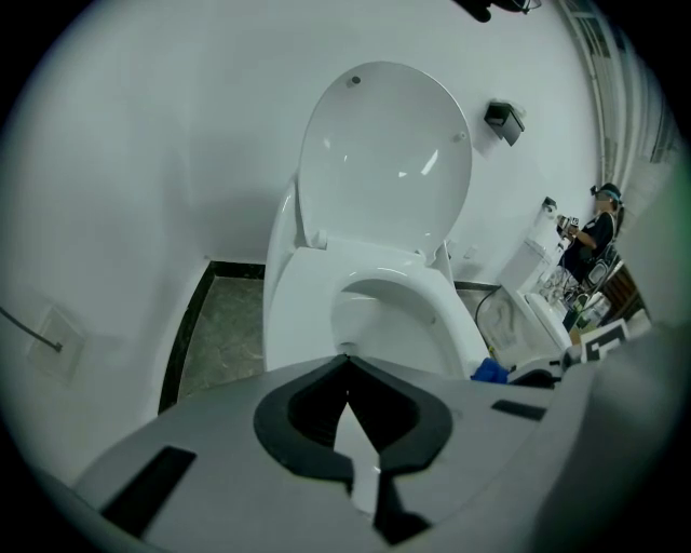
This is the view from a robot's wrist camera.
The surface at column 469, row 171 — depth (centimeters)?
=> 27.7 centimeters.
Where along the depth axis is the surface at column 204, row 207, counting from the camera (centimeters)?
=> 46.1 centimeters.
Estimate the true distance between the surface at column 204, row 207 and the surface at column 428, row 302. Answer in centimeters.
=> 76.2 centimeters.
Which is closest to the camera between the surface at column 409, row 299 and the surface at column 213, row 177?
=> The surface at column 409, row 299.
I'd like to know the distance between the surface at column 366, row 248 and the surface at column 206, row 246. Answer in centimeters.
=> 66.7 centimeters.
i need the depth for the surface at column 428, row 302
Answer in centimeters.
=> 30.4 centimeters.
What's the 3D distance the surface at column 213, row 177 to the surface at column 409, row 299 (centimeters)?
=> 70.1 centimeters.
